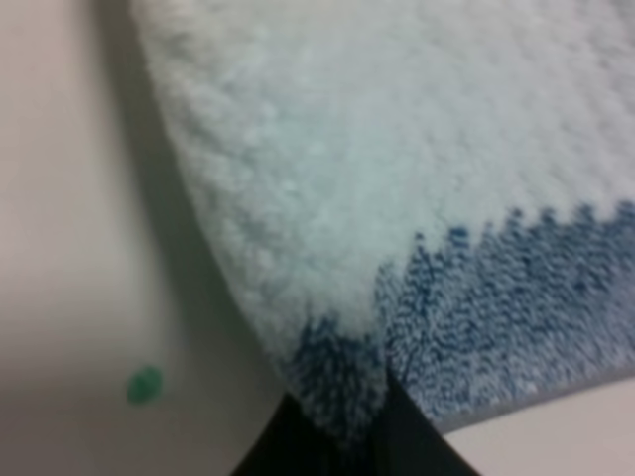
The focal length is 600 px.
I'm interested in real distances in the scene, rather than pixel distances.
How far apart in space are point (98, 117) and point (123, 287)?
34 millimetres

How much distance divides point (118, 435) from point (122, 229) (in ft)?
0.154

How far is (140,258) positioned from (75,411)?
0.117 ft

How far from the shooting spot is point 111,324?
0.407ft

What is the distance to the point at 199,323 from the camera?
13.1 centimetres

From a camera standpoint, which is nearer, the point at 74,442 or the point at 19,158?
the point at 19,158

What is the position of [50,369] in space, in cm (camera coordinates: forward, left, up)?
(12.3, 5.4, -2.6)

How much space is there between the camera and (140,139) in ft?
0.375

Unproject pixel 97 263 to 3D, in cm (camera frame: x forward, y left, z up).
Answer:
(12.0, 4.4, -0.5)

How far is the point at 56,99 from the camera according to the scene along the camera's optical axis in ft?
0.354

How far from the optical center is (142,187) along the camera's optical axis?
118mm

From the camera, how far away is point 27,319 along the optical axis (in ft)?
0.387

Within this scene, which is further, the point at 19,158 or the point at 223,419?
the point at 223,419

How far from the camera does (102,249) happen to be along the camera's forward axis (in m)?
0.119

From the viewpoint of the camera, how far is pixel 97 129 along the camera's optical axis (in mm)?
112

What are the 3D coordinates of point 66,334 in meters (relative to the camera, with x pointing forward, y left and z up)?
(0.122, 0.051, -0.019)

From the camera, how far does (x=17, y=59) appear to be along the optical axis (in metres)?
0.103

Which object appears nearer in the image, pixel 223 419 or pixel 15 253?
pixel 15 253

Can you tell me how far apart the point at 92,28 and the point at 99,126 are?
1.7 cm
